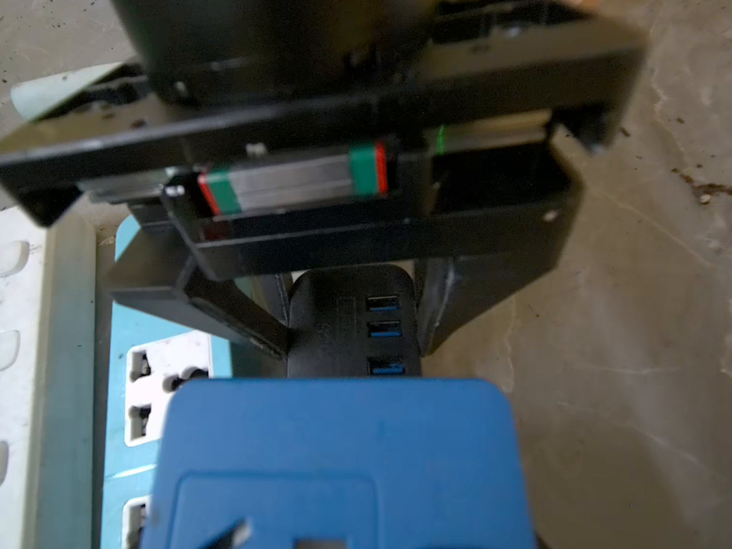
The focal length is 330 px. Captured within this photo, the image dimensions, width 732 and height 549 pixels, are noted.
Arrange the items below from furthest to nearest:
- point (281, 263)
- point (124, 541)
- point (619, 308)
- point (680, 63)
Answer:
1. point (680, 63)
2. point (619, 308)
3. point (124, 541)
4. point (281, 263)

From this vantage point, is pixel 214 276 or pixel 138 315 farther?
pixel 138 315

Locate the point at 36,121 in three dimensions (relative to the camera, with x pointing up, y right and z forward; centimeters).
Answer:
(2.7, -6.2, 5.6)

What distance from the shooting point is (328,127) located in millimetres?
48

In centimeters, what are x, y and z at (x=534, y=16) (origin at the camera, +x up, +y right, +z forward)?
(4.3, 3.0, 6.3)

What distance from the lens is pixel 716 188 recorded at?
0.178m

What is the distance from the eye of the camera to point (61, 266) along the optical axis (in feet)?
0.460

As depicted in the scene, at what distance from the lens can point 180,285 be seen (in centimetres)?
6.5

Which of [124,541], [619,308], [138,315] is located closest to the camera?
[124,541]

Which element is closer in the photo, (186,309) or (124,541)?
(186,309)

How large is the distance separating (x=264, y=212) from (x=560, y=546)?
14.9cm

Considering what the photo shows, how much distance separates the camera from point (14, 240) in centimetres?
13.7

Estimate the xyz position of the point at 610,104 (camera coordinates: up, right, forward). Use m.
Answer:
(0.022, 0.033, 0.050)

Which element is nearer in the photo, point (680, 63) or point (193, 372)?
point (193, 372)

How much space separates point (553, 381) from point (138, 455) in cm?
16.1

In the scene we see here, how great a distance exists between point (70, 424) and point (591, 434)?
0.210 metres

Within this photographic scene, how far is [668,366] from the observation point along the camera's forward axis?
0.484 ft

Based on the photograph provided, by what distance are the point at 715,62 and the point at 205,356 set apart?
30.5 cm

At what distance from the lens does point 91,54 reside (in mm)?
237

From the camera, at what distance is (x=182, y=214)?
53mm

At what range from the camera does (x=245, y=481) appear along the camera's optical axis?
4.9cm

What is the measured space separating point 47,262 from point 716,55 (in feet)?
1.207

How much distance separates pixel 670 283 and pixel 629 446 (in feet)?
0.233
